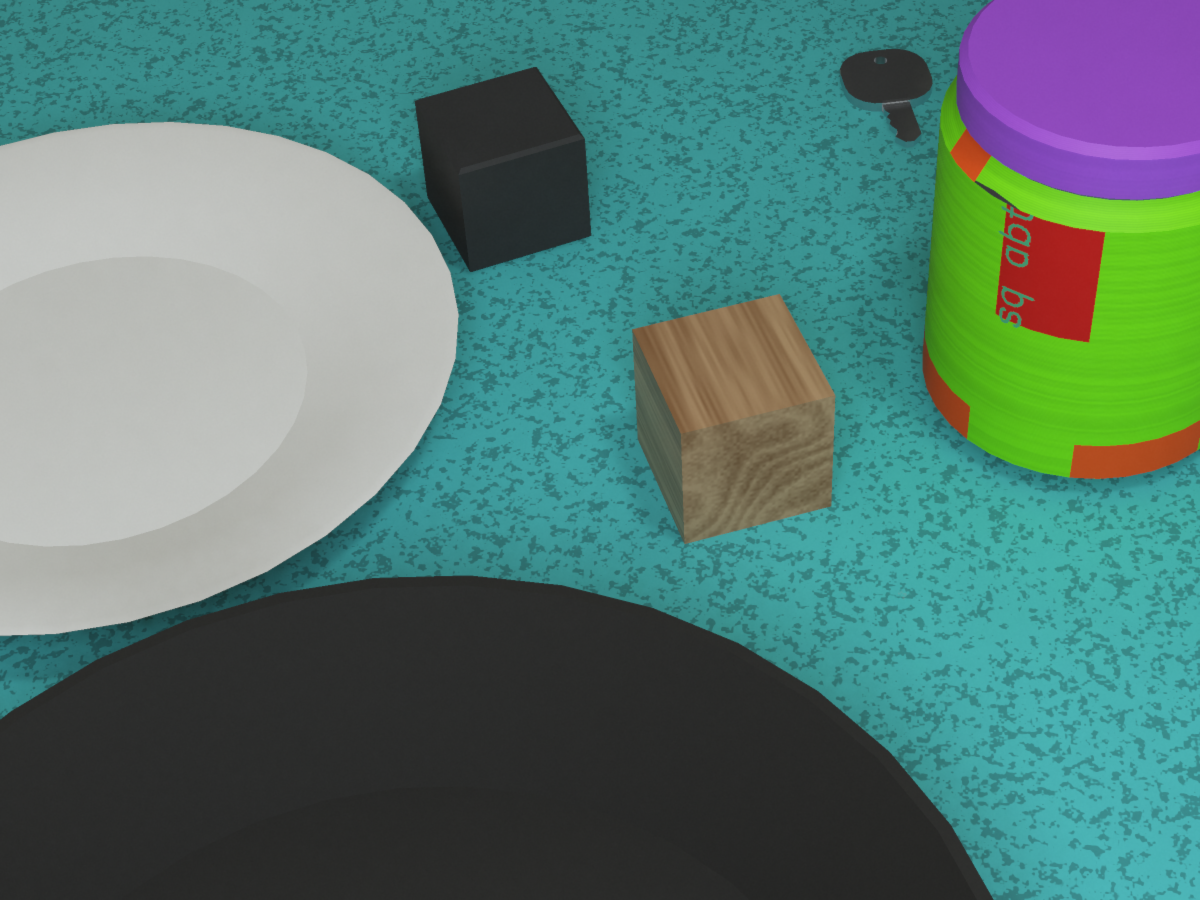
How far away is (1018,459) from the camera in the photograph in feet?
1.826

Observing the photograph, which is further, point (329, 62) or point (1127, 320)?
point (329, 62)

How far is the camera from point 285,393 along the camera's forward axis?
59.3cm

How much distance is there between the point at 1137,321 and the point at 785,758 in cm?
13.7

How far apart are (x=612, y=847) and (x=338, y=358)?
0.172m

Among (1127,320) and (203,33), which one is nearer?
(1127,320)

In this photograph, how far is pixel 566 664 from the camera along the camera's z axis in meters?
0.487

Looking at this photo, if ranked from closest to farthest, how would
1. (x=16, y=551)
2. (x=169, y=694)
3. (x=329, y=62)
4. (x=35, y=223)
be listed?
(x=169, y=694), (x=16, y=551), (x=35, y=223), (x=329, y=62)

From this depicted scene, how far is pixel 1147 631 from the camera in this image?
52.7 centimetres

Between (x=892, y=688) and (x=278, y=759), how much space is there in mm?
142

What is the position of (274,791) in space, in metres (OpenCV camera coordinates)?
(-0.072, 0.076, 0.495)

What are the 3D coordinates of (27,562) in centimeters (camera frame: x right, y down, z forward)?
(-14.1, 2.8, 54.9)

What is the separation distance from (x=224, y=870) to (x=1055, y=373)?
225mm

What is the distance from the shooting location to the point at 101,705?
1.563ft

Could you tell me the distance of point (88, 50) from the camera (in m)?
0.715

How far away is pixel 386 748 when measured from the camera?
1.632ft

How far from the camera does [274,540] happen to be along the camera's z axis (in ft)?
1.763
